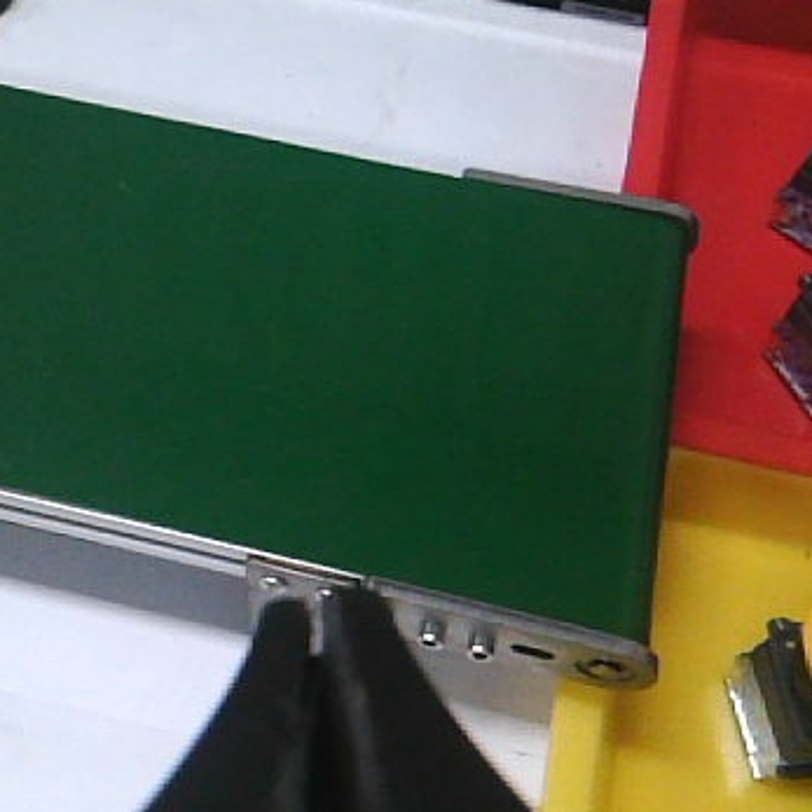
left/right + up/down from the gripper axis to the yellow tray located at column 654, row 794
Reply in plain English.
The alignment correction needed for the yellow tray located at column 654, row 794 in the gripper's own frame is 3.8 in right and 6.7 in down.
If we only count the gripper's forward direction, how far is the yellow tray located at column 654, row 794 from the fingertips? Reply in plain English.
Along the tool axis, the yellow tray located at column 654, row 794 sits beyond the tool tip by 7.2 in.
